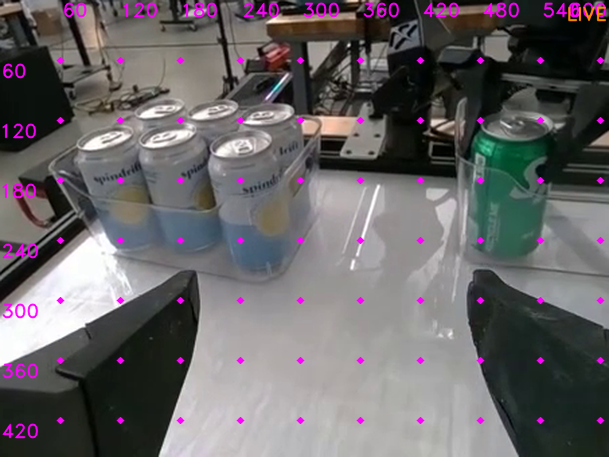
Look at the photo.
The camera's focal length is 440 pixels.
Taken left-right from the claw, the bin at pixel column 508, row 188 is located 16 cm right.
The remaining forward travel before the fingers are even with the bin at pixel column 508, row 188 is 25 cm.
